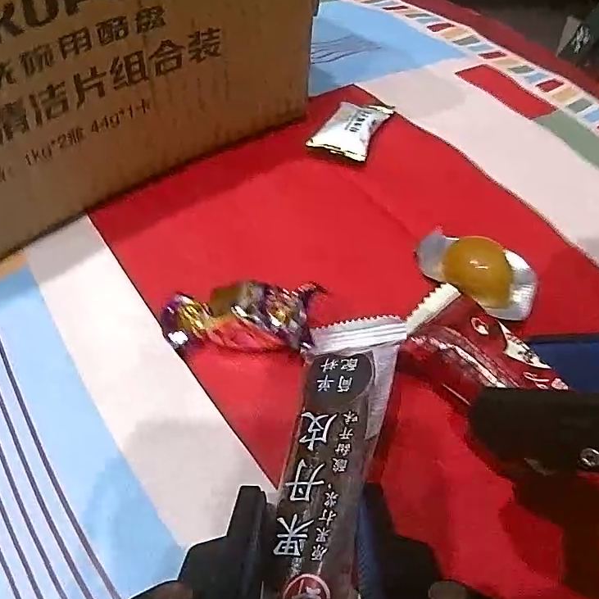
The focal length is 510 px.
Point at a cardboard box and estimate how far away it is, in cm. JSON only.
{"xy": [61, 13], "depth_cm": 11.1}
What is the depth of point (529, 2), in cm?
238.8
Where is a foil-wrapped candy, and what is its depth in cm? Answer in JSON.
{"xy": [248, 316], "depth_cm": 13.9}
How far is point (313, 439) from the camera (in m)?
0.12
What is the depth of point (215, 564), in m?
0.09
